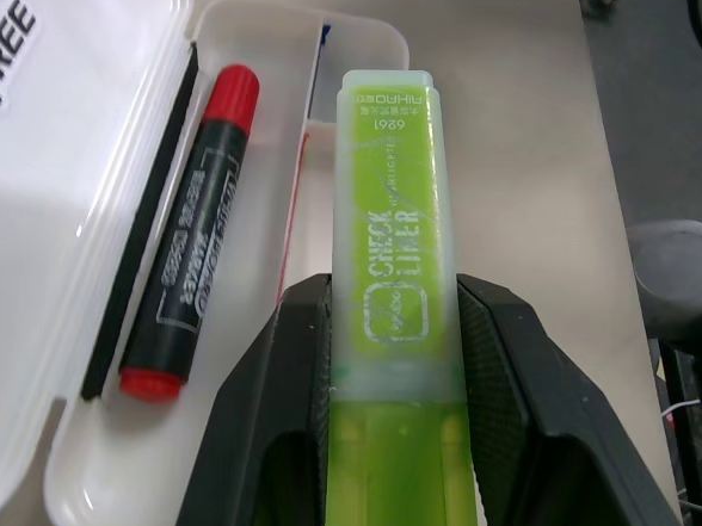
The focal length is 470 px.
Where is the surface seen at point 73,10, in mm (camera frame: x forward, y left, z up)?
(141, 84, 76)

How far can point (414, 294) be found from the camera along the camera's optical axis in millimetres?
87

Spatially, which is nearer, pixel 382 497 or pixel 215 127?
pixel 382 497

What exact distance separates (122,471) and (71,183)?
8.3 cm

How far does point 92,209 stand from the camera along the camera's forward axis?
141mm

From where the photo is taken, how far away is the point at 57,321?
0.417ft

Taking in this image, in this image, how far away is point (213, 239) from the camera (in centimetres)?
14.6

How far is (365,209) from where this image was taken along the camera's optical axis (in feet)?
0.312

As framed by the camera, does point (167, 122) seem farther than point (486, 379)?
Yes

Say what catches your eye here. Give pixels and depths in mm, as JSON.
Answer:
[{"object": "green highlighter", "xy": [390, 270], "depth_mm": 89}]

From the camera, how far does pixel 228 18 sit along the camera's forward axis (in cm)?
19.3

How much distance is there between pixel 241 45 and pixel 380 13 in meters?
0.070

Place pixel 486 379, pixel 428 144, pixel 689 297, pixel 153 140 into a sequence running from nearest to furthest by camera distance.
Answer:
pixel 486 379 < pixel 428 144 < pixel 153 140 < pixel 689 297

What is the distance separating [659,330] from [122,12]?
1.333 feet

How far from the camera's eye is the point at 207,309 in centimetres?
15.0

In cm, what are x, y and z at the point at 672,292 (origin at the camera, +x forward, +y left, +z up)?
(35.1, -24.6, -2.3)

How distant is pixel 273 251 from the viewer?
161mm

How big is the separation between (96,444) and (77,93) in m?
0.102
